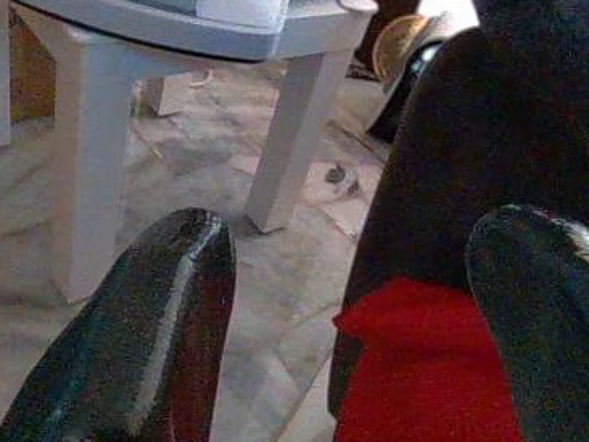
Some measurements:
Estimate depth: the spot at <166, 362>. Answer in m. 0.065 meters.
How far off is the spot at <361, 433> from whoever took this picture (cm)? 40.6 centimeters.
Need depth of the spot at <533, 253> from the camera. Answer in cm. 8.3 centimeters.
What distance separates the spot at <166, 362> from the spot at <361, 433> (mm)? 364 millimeters.
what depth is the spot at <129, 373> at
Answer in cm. 6.3 centimeters.
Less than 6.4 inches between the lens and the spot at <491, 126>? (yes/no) No.
